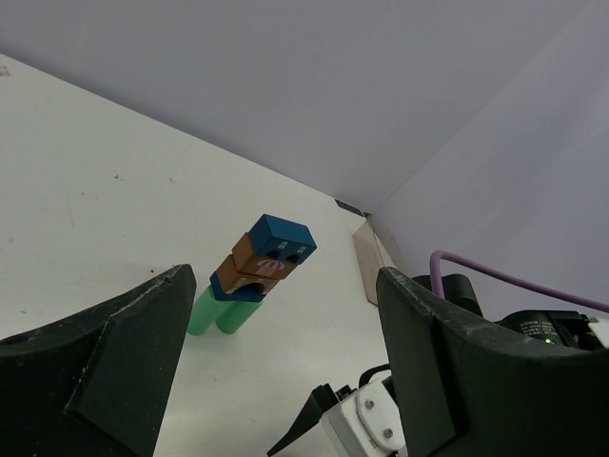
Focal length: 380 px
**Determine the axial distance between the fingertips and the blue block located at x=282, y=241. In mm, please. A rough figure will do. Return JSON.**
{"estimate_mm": 132}

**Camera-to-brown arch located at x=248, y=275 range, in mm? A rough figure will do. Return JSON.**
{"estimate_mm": 374}

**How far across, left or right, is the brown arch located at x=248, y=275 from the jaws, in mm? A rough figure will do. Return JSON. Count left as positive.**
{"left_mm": 44}

